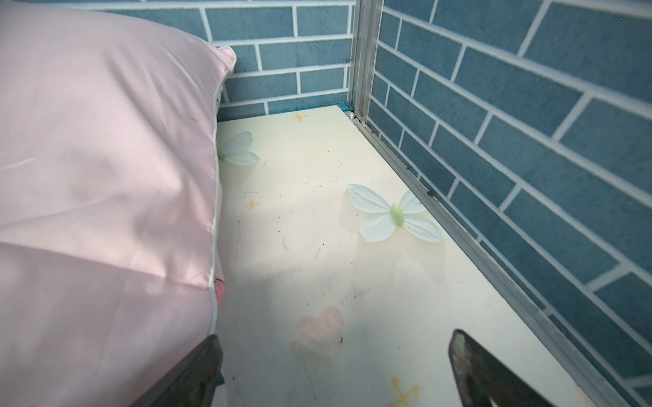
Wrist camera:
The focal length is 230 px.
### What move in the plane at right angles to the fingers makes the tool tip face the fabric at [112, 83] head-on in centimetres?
13.0 cm to the left, 8.9 cm up

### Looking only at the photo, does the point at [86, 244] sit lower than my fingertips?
No

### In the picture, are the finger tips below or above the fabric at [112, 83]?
Below

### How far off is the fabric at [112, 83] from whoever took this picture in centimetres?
Approximately 13.7 cm

